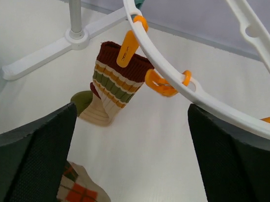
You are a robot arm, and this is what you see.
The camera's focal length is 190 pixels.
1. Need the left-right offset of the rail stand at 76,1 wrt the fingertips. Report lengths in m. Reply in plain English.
The lateral shift required before the jaws line up with the rail stand at 76,1 is 0.112 m to the left.
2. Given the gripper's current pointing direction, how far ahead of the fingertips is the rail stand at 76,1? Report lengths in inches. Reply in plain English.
The forward offset of the rail stand at 76,1 from the gripper's fingertips along the gripper's pointing direction is 10.9 in.
